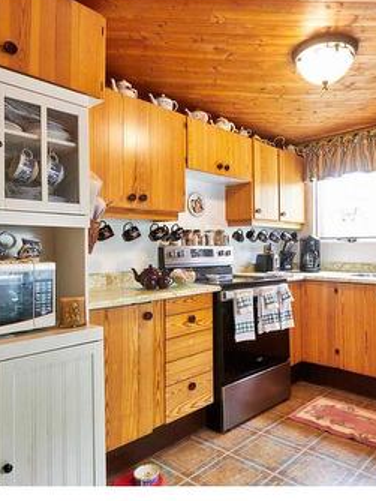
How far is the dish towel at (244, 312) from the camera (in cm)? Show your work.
Edge pixels: (243, 289), (245, 341)
True size ≈ 34.9 cm
Size in the image = sqrt((245 - 243)^2 + (341 - 289)^2) = 52 px
Focal length ≈ 350 px
Distance from the camera = focal length * true size / size in the image = 350 * 34.9 / 52 = 234.9 cm
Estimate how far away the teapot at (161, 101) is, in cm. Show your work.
Edge pixels: (147, 94), (178, 107)
True size ≈ 23.3 cm
Size in the image = sqrt((178 - 147)^2 + (107 - 94)^2) = 34 px
Distance from the camera = focal length * true size / size in the image = 350 * 23.3 / 34 = 239.9 cm
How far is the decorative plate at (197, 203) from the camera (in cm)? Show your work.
Edge pixels: (196, 192), (196, 216)
True size ≈ 20.1 cm
Size in the image = 216 - 192 = 24 px
Distance from the camera = focal length * true size / size in the image = 350 * 20.1 / 24 = 293.1 cm
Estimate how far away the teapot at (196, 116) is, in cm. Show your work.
Edge pixels: (184, 110), (211, 119)
True size ≈ 21.8 cm
Size in the image = sqrt((211 - 184)^2 + (119 - 110)^2) = 28 px
Distance from the camera = focal length * true size / size in the image = 350 * 21.8 / 28 = 272.5 cm
